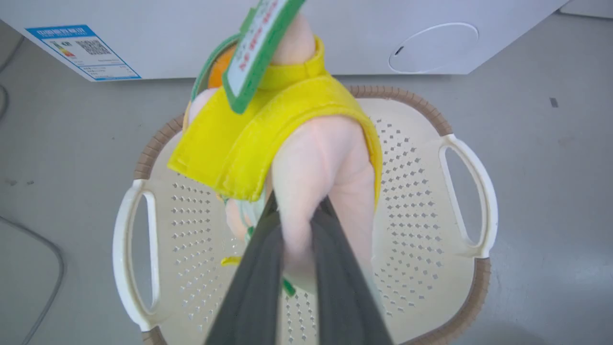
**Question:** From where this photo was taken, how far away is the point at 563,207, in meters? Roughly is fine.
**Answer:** 0.40 meters

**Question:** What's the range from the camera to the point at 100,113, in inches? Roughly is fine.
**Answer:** 15 inches

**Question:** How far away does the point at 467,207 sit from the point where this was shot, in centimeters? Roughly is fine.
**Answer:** 38 centimeters

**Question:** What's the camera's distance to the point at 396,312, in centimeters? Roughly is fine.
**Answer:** 23 centimeters

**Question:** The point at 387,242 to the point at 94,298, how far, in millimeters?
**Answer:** 421 millimeters

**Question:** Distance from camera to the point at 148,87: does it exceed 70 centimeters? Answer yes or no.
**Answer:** no

